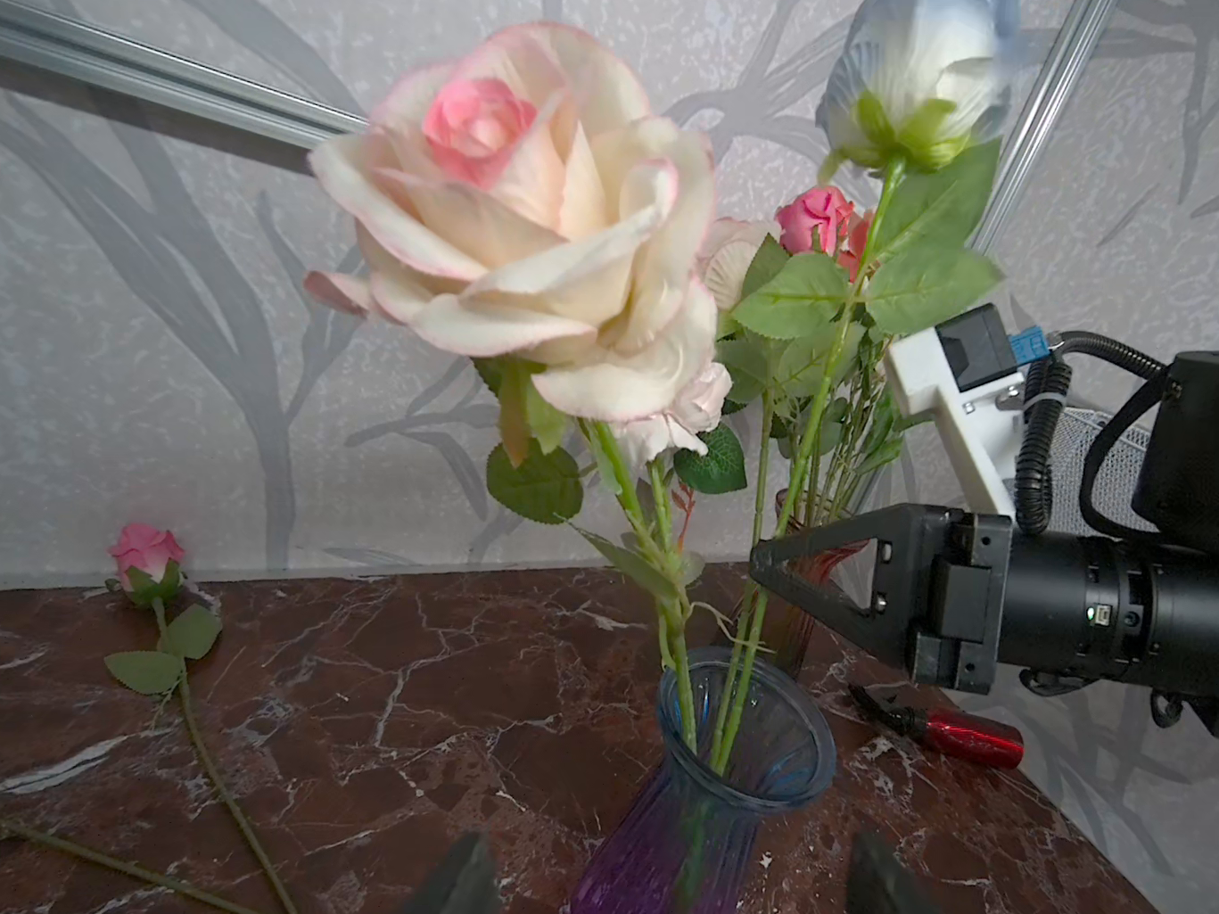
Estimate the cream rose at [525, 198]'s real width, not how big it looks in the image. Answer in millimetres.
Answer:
Approximately 70 millimetres.
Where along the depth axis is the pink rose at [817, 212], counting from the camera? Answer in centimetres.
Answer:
49 centimetres or so.
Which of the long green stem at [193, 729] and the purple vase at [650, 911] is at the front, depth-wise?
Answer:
The purple vase, it seems.
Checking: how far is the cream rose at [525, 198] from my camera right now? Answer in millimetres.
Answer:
Close to 107 millimetres.
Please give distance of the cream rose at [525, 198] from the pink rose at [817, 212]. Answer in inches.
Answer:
Somewhere around 18 inches.
